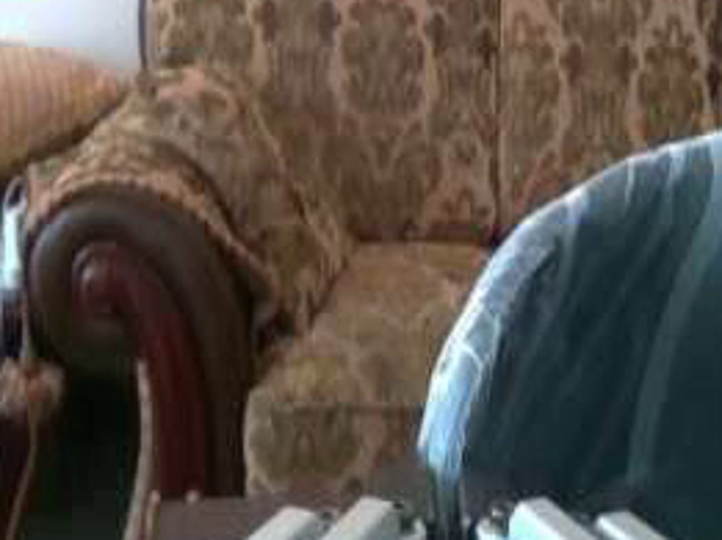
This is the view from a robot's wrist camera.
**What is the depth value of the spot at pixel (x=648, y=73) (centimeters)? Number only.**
197.3

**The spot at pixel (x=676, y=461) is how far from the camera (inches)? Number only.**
10.4

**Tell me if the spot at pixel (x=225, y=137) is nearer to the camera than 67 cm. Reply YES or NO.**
NO

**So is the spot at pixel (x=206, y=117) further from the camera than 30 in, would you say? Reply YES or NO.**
YES

